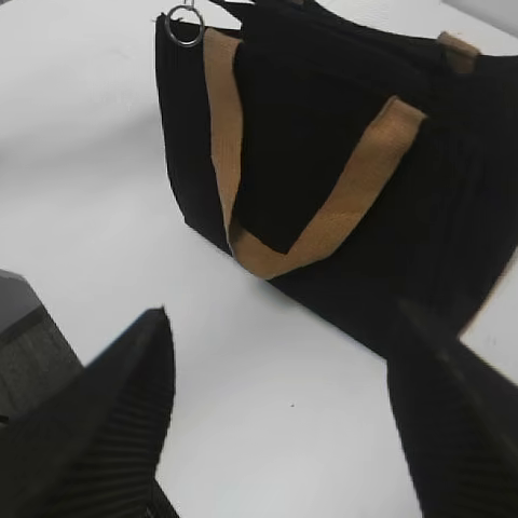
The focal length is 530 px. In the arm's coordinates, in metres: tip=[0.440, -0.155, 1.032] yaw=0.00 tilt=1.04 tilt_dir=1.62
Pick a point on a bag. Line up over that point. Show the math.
Bag: at (307, 130)
Going straight down, the gripper lands at: (311, 516)
Gap right in the image ≈ 0.009 m
Gap up in the image ≈ 0.195 m
Image right, in the arm's axes = (cos(yaw), sin(yaw)) = (cos(0.00), sin(0.00)) = (1.000, 0.000)
Image up, in the arm's axes = (-sin(yaw), cos(yaw)) = (0.000, 1.000)
Move = gap right × image right + gap up × image up = 0.009 × (1.000, 0.000) + 0.195 × (0.000, 1.000) = (0.009, 0.195) m
Target = tip + move = (0.440, -0.155) + (0.009, 0.195) = (0.449, 0.040) m
Length of the move = √(0.009² + 0.195²) = 0.195 m
Lined up before the move (within 0.02 m)? 0.195 ≥ 0.02, so no
